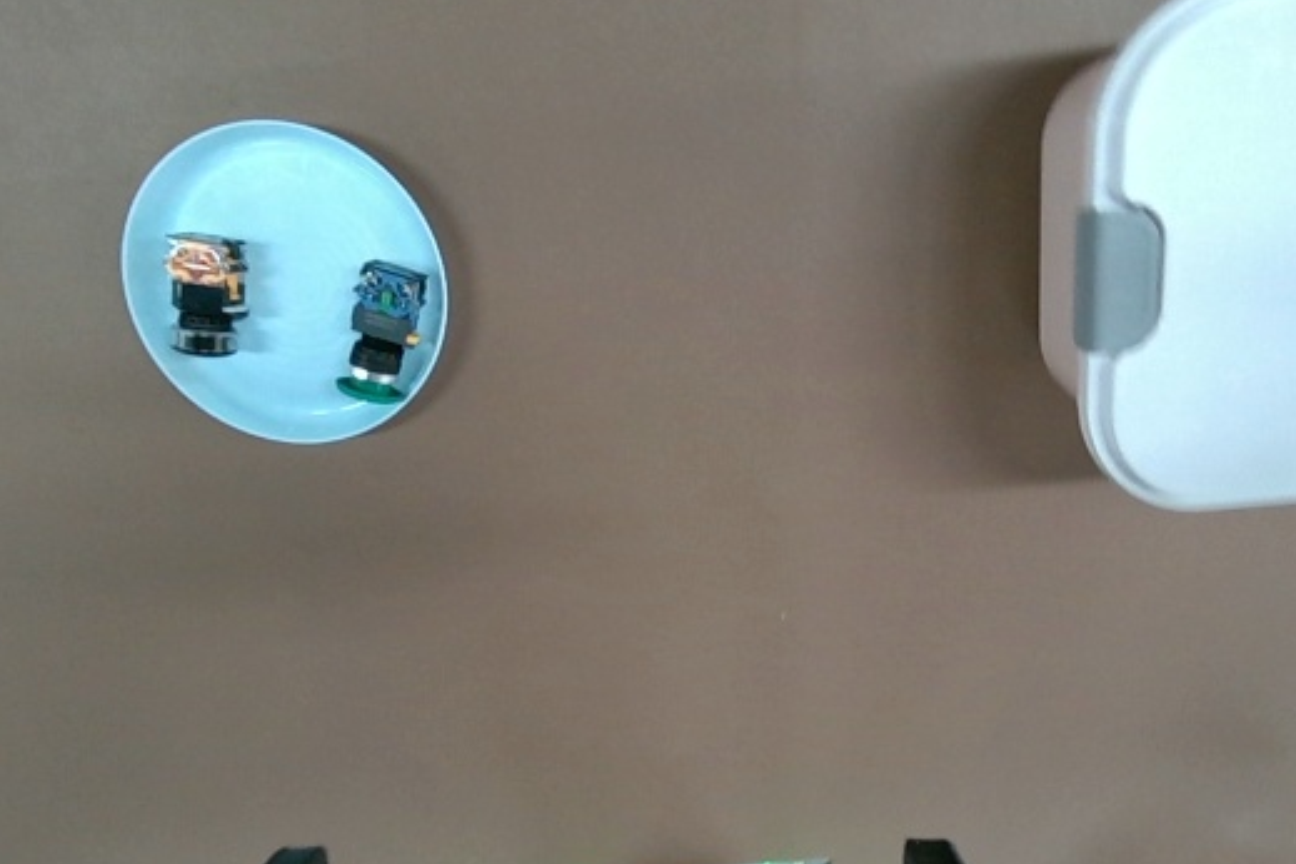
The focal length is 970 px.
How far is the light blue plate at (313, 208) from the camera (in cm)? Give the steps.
True size ~ 18.0 cm
Opposite edges: (177, 387), (389, 175)
Apparent size = sqrt((389 - 177)**2 + (387 - 175)**2) = 300 px
Distance = focal length * true size / apparent size = 970 * 18.0 / 300 = 58.2 cm
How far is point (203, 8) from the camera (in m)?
0.52
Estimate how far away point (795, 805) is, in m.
0.70
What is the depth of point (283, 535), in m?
0.62
